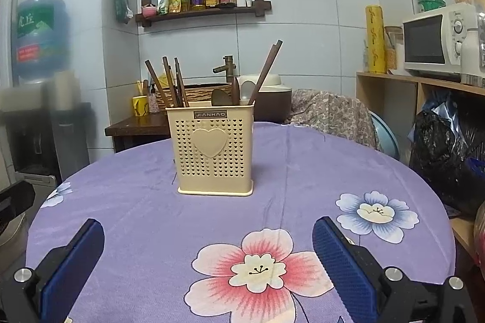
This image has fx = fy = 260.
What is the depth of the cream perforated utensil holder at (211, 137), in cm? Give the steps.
True size: about 12.8 cm
Edges: (173, 148), (251, 148)
Size in pixels = 251 - 173 = 78 px
Distance from the camera = focal length * true size / size in pixels = 260 * 12.8 / 78 = 42.7 cm
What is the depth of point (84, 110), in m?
1.05
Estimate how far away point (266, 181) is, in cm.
47.5
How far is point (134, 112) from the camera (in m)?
1.38
